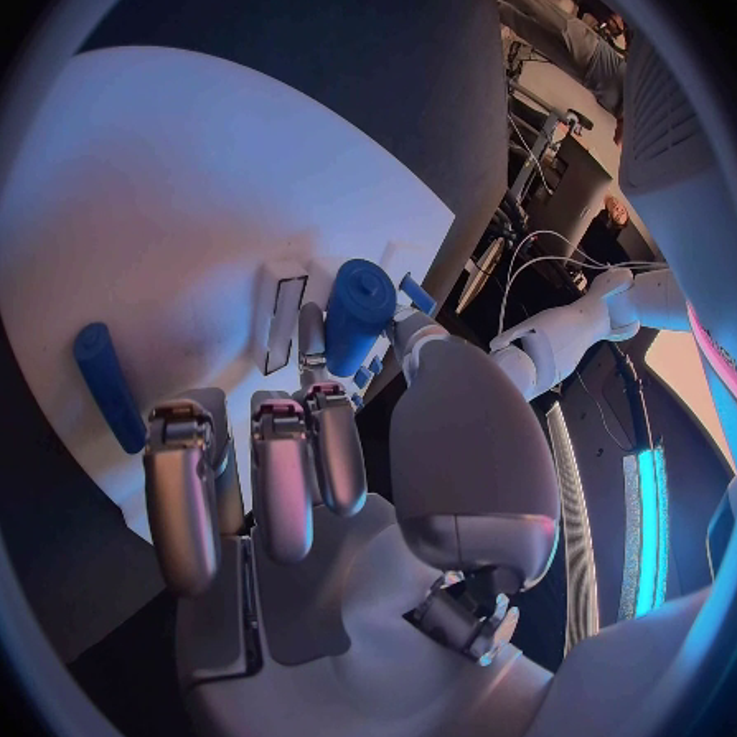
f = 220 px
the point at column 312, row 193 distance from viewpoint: 0.094 m.
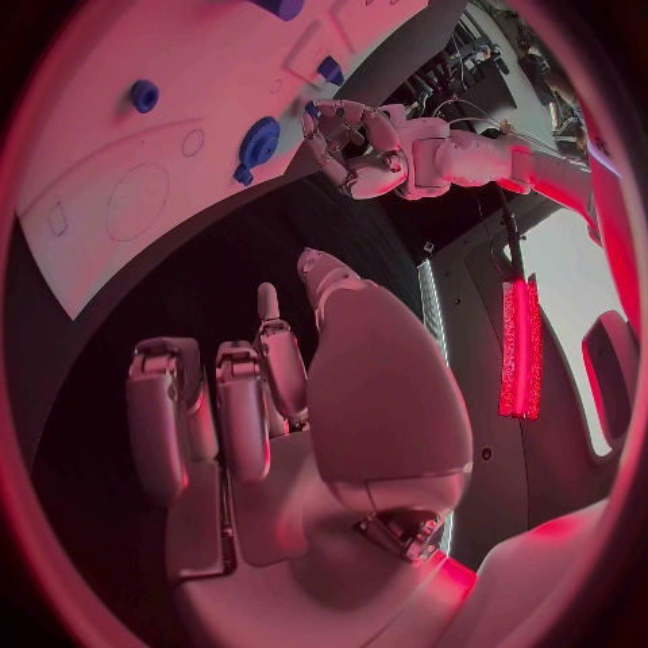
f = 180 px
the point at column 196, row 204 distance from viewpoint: 0.176 m.
